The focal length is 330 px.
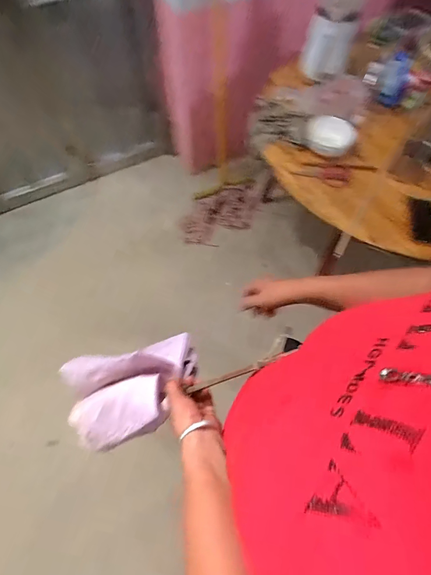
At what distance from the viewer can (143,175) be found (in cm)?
189.3

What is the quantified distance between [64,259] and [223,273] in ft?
2.384

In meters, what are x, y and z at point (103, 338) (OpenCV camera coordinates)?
(-0.507, 0.231, 1.498)

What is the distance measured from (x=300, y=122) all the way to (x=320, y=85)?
0.172m

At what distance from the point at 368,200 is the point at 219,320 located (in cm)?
78.9

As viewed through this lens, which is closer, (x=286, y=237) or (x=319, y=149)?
(x=319, y=149)

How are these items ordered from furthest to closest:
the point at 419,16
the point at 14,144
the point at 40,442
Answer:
1. the point at 14,144
2. the point at 40,442
3. the point at 419,16

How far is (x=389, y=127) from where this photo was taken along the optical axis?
1.206m

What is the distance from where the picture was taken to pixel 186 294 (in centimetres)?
148.8

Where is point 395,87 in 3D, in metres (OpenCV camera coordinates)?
(0.705, -0.782, 1.295)

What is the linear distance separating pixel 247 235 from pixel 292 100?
69.7cm

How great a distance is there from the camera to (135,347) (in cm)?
151.5

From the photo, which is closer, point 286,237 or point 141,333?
point 141,333

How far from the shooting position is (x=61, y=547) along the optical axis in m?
1.288

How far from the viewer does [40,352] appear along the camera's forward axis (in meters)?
1.468

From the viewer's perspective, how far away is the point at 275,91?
1217 mm

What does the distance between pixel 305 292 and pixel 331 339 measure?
0.746 ft

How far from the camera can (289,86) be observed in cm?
118.5

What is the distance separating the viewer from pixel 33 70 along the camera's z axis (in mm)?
1424

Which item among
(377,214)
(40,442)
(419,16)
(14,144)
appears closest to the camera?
(377,214)

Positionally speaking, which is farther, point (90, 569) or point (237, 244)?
point (237, 244)

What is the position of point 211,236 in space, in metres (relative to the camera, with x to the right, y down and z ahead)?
(-0.019, -0.262, 1.701)

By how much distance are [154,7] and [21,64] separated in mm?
638
